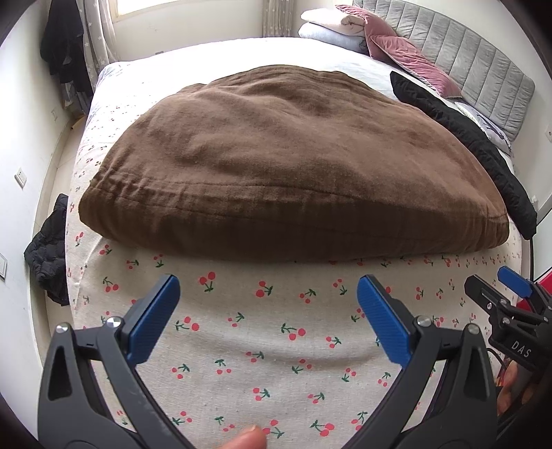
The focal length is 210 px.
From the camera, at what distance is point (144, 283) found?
0.478ft

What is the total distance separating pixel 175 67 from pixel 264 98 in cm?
58.8

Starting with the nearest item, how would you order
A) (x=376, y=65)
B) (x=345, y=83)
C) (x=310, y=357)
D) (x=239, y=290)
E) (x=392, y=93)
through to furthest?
1. (x=310, y=357)
2. (x=239, y=290)
3. (x=345, y=83)
4. (x=392, y=93)
5. (x=376, y=65)

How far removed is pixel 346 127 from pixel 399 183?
9.5cm

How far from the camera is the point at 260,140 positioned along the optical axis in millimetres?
185

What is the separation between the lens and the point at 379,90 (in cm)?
51.2

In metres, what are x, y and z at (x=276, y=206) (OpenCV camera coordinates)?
(0.006, -0.009, 0.148)

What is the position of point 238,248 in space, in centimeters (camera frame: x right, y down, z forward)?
(-2.1, 2.2, 15.2)

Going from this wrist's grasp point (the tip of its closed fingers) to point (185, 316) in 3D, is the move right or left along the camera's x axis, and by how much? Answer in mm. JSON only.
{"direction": "left", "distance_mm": 60}

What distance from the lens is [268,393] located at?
4.19 inches

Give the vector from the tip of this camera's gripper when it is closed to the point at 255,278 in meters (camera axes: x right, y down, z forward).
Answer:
(-0.009, 0.011, 0.030)

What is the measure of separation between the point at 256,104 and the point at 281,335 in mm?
240

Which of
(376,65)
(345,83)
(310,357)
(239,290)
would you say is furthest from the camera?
(376,65)

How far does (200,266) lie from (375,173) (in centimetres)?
16.6

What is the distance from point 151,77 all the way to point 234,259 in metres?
0.710

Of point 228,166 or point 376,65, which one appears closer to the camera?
point 228,166

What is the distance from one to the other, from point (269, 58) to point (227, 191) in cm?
73.4

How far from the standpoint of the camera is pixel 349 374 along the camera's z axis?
4.50 inches

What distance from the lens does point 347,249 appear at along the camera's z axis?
0.158 metres

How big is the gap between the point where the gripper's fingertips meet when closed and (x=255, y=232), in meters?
0.033

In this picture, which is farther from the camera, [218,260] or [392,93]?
[392,93]

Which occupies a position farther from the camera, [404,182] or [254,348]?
[404,182]

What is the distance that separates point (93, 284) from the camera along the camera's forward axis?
13.2 centimetres

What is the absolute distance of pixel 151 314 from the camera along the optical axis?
7.5cm

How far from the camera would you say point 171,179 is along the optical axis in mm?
161

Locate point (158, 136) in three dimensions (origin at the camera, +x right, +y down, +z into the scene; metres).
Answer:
(-0.117, -0.088, 0.194)

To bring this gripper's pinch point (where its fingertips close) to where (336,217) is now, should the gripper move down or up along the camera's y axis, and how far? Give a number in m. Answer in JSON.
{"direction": "up", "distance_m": 0.036}
